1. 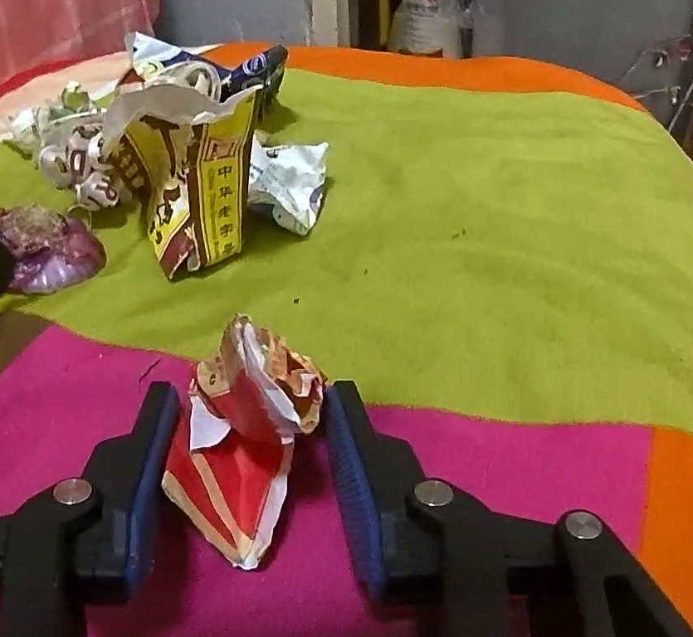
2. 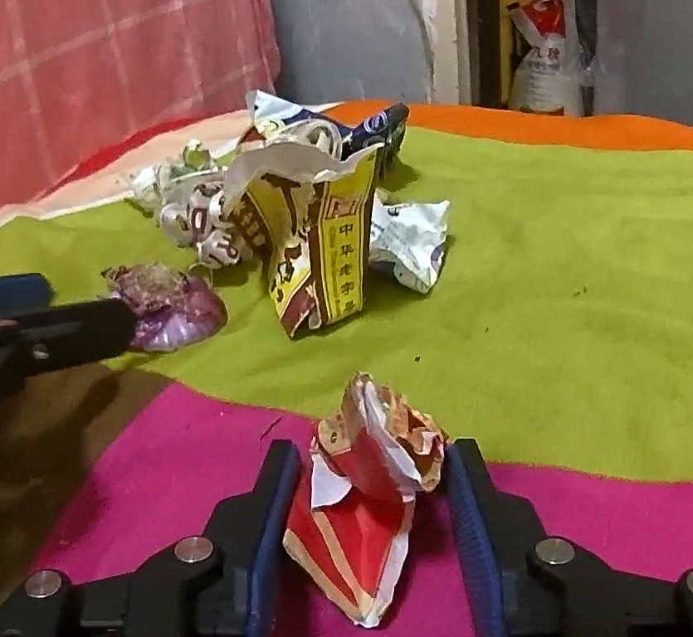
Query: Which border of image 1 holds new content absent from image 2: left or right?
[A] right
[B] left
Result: [A] right
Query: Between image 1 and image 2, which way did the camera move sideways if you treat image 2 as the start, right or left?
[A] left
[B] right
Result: [B] right
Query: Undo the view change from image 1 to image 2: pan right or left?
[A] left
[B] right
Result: [B] right
